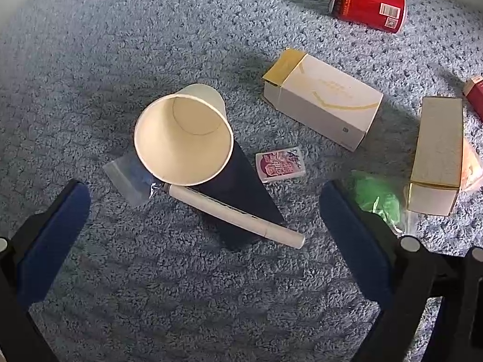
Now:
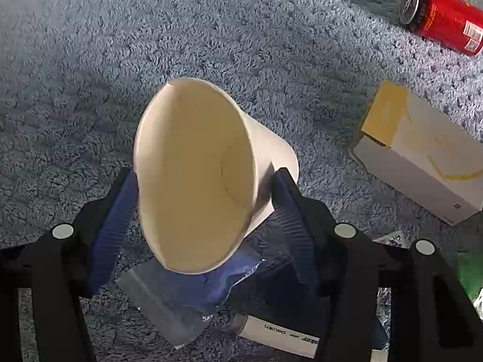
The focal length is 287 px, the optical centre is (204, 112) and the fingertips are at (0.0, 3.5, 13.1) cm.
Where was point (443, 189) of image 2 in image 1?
[328, 115]
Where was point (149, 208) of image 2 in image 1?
[136, 125]
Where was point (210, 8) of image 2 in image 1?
[181, 13]
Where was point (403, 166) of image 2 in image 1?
[294, 100]
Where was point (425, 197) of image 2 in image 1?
[319, 124]
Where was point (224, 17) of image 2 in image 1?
[189, 18]
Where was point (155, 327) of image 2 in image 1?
[124, 201]
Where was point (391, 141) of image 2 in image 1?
[282, 82]
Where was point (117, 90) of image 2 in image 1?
[115, 67]
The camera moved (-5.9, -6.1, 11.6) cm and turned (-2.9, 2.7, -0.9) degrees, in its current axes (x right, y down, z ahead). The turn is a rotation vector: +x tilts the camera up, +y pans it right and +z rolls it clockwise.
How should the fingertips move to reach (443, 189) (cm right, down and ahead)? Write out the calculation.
Match in image 1: (328, 115)
Lens distortion: too large to triangulate
Depth by eye: about 13.9 cm
Right of the camera: about 16.2 cm
Down from the camera: about 5.3 cm
From the fingertips = (right, down, depth) - fingertips = (16.2, 5.3, 13.9) - (0.0, 3.5, 13.1) = (16.2, 1.8, 0.8) cm
Would closing now pinch that exact spot? no
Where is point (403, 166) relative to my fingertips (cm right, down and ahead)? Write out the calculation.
Match in image 1: (294, 100)
Lens distortion: too large to triangulate
Depth by eye: about 15.6 cm
Right of the camera: about 13.4 cm
Down from the camera: about 3.7 cm
From the fingertips = (right, down, depth) - fingertips = (13.4, 3.7, 15.6) - (0.0, 3.5, 13.1) = (13.4, 0.2, 2.5) cm
Would closing now pinch that exact spot? no
